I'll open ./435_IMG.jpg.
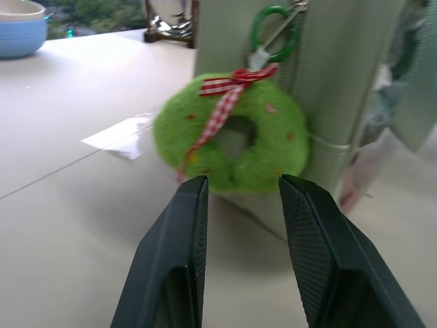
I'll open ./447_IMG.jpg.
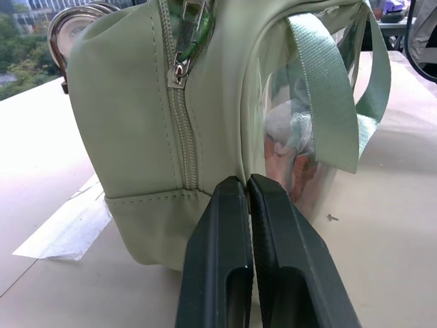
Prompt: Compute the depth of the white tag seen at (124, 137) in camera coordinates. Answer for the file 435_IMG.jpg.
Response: 243 mm

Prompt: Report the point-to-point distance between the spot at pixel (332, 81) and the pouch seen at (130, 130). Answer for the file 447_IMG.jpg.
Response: 89 mm

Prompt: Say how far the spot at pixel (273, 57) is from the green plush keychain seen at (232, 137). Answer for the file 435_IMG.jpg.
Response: 40 mm

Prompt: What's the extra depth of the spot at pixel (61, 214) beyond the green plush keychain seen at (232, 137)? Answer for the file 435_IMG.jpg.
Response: 34 mm

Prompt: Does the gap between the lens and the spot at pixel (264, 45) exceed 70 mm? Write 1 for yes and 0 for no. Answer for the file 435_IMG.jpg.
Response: 1

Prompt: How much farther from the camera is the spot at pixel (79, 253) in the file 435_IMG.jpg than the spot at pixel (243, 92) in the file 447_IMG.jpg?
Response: 46 mm

